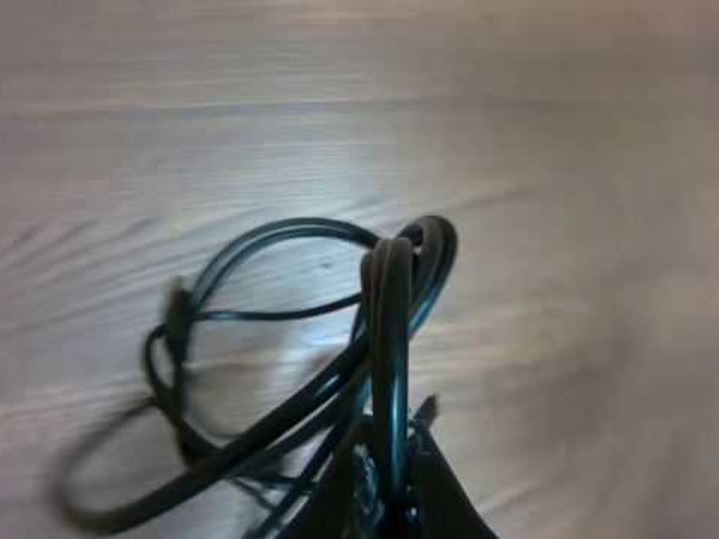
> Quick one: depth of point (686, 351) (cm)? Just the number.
50.7
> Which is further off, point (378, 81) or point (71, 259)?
point (378, 81)
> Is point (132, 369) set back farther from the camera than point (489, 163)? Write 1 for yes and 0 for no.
0
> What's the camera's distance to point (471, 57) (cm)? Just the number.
49.4
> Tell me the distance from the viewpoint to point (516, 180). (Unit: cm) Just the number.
48.6
